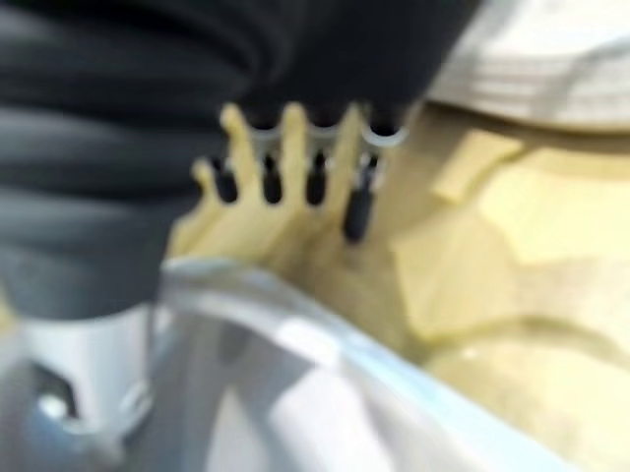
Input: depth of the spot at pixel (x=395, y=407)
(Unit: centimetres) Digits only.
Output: 7.7
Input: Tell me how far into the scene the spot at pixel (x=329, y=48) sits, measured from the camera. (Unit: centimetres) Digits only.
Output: 6.4
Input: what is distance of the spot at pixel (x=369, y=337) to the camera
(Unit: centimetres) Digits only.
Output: 13.4
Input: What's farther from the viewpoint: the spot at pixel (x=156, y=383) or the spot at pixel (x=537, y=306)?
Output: spot at pixel (x=156, y=383)
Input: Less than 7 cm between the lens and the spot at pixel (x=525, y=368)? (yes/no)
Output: no
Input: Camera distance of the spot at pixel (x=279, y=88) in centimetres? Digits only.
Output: 7.3
